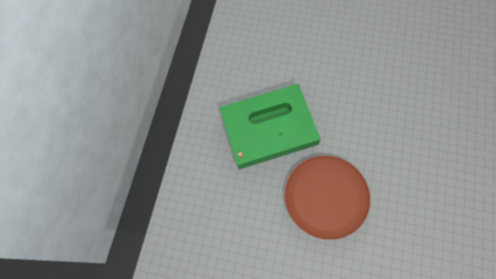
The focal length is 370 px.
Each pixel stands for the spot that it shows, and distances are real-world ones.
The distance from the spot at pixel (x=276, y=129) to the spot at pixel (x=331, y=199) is 0.16 m.
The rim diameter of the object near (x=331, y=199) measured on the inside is 0.15 m.
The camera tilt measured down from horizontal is 70°.
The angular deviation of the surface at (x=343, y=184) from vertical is 90°.
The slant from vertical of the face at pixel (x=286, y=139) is 90°.
